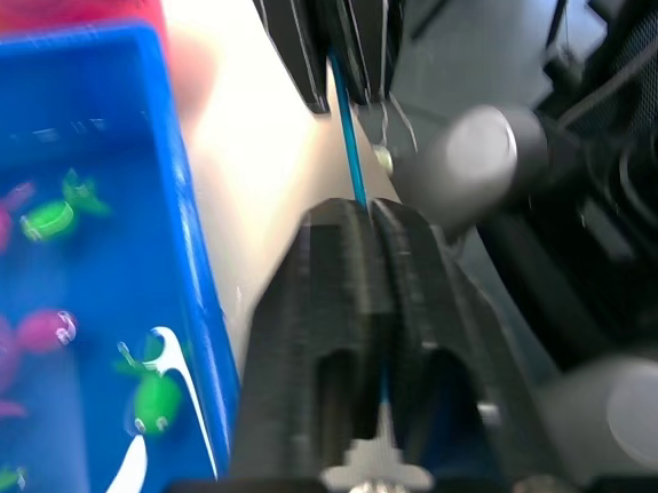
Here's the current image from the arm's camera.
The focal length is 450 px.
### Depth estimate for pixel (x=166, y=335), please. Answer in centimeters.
approx. 18.8 centimeters

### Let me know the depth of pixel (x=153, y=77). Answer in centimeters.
approx. 18.6 centimeters

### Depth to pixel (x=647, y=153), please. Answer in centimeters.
approx. 37.1 centimeters

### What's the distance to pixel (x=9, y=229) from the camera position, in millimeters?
approx. 204 millimeters

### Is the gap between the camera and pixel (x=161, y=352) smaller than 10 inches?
yes

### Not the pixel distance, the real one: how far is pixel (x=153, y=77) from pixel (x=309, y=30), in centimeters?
approx. 11.7 centimeters

